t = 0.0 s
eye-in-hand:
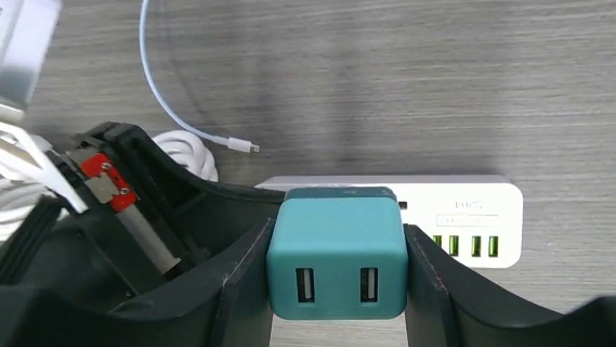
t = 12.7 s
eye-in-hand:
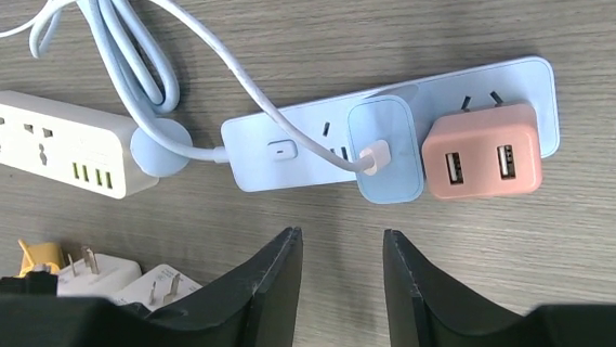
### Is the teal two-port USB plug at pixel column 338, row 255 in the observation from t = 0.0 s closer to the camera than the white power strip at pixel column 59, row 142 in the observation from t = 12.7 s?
Yes

